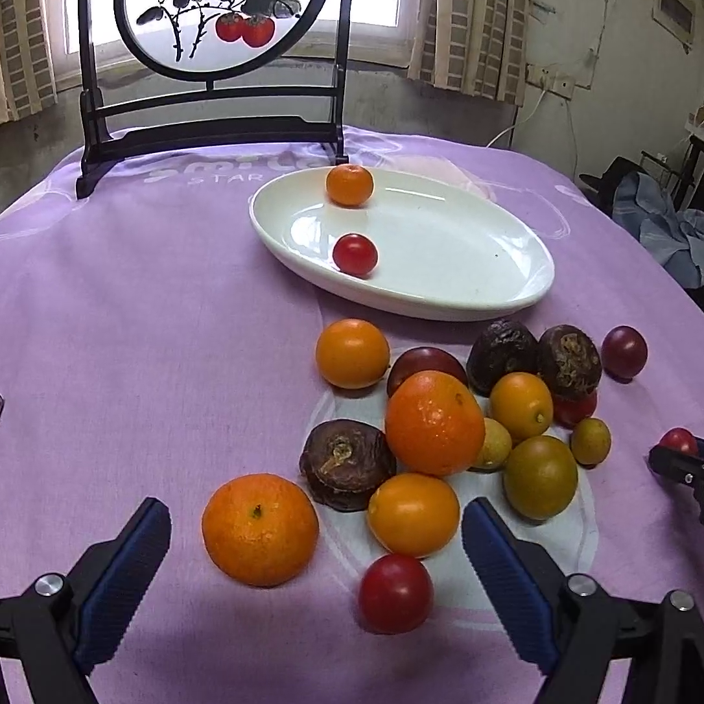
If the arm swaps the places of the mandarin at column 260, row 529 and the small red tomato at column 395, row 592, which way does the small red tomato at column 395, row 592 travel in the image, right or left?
left

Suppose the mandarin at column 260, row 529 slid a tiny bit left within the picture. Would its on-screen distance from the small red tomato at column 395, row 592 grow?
yes

